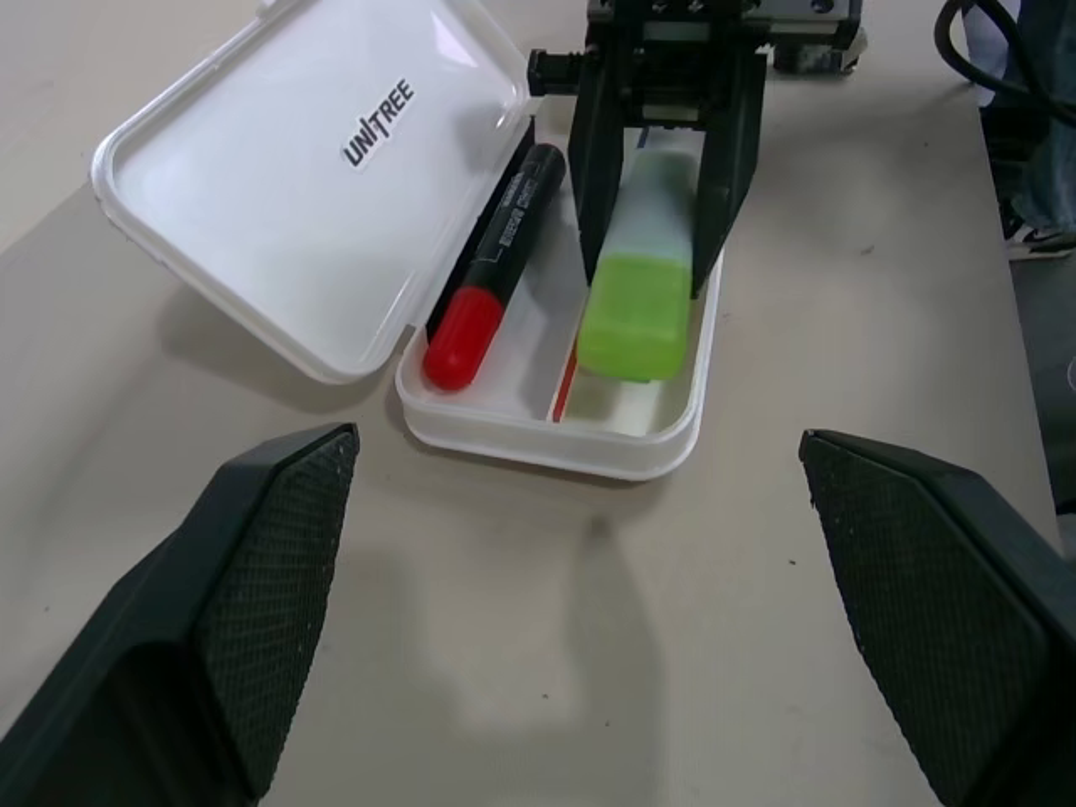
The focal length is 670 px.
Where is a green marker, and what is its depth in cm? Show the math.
Location: (643, 286)
Endpoints: (600, 255), (692, 268)
Apparent span = √((692 − 600)² + (268 − 255)²) = 93 px
Real span ≈ 2.5 cm
Distance from the camera = focal length × real span / apparent span = 670 × 2.5 / 93 = 18.0 cm
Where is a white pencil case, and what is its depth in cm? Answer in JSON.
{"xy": [303, 185], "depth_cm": 19.0}
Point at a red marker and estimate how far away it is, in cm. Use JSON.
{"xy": [491, 279], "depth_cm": 20.5}
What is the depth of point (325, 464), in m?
0.087
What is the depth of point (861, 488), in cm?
8.5
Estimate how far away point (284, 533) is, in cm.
7.3
